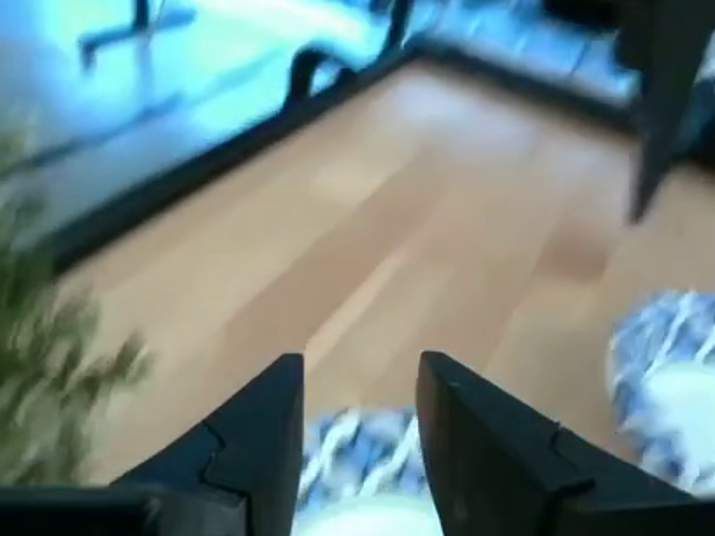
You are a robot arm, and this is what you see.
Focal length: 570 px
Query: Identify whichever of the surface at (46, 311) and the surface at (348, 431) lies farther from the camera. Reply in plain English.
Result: Farther: the surface at (348, 431)
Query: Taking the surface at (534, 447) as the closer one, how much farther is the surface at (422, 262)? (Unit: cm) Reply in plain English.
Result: 34.4 centimetres.
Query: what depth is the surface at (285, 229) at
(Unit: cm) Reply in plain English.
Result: I'd estimate 40.9 centimetres.
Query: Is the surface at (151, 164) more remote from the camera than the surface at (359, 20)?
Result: no
